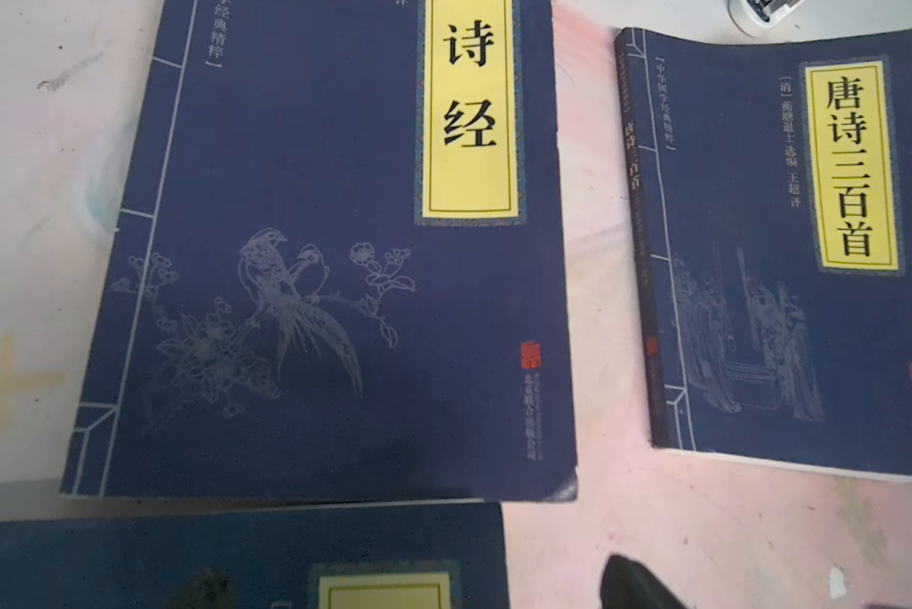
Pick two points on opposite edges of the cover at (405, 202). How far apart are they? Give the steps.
Actual span ≈ 12.6 cm
Opposite edges: (123, 196), (560, 206)
Span in pixels = sqrt((560 - 123)^2 + (206 - 196)^2) = 437 px
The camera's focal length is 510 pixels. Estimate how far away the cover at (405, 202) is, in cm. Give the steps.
Distance = focal length * actual span / span in pixels = 510 * 12.6 / 437 = 14.7 cm
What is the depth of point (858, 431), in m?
0.20
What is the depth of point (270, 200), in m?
0.15
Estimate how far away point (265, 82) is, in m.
0.16
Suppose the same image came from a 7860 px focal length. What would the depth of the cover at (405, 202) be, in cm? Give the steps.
Distance = focal length * actual span / span in pixels = 7860 * 12.6 / 437 = 226.6 cm
